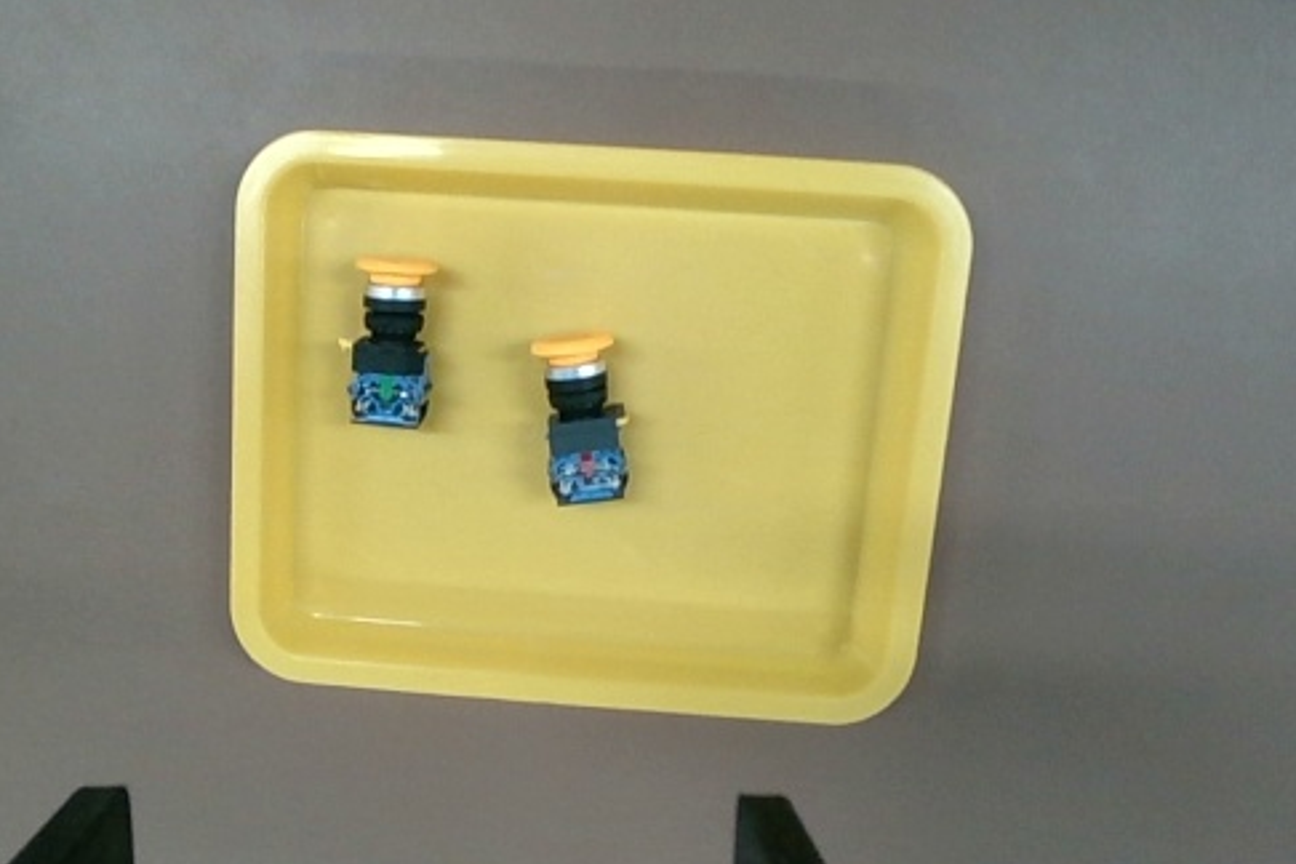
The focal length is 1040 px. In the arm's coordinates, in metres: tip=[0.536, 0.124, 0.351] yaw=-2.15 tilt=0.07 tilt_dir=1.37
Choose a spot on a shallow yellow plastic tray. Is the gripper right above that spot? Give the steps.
Shallow yellow plastic tray: at (777, 294)
Spot straight below the gripper: (534, 461)
Offset right in the image ≈ 0.117 m
Offset up in the image ≈ 0.081 m
Image right, in the arm's axes = (cos(yaw), sin(yaw)) = (cos(-2.15), sin(-2.15)) = (-0.547, -0.837)
Image up, in the arm's axes = (-sin(yaw), cos(yaw)) = (0.837, -0.547)
Move = offset right × image right + offset up × image up = 0.117 × (-0.547, -0.837) + 0.081 × (0.837, -0.547) = (0.004, -0.142) m
Target = tip + move = (0.536, 0.124) + (0.004, -0.142) = (0.540, -0.018) m
Length of the move = √(0.004² + (-0.142)²) = 0.142 m
Lined up (within 0.02 m)? 0.142 ≥ 0.02, so no
